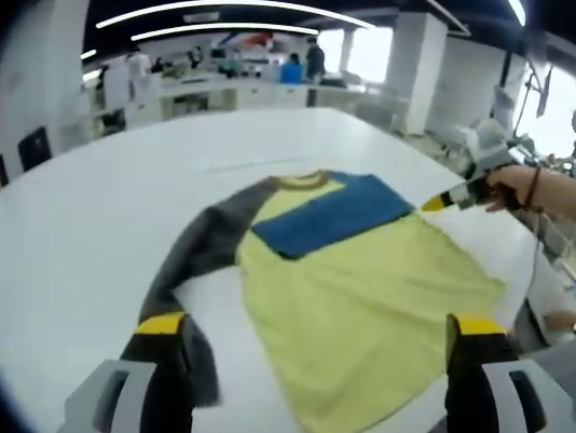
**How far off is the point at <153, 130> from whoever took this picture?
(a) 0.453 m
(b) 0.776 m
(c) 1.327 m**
(b)

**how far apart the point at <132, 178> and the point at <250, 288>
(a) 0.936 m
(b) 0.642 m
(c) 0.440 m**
(c)

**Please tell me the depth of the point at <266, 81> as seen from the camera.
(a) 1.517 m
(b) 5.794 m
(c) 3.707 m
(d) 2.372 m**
(d)

